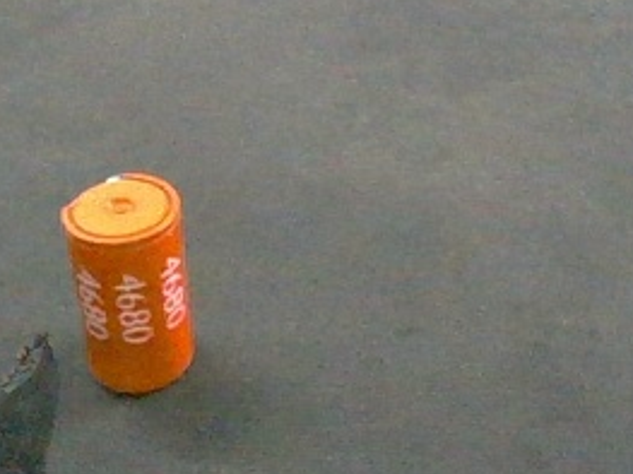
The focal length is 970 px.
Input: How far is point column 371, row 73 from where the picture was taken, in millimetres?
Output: 671 millimetres
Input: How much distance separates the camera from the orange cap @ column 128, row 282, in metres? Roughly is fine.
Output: 0.37 metres
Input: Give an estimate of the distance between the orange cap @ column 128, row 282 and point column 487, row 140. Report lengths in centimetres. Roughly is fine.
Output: 30 centimetres
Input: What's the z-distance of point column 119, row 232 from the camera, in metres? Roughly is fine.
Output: 0.36 metres
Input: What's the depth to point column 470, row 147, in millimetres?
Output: 585 millimetres
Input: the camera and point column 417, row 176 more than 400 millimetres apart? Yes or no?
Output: yes
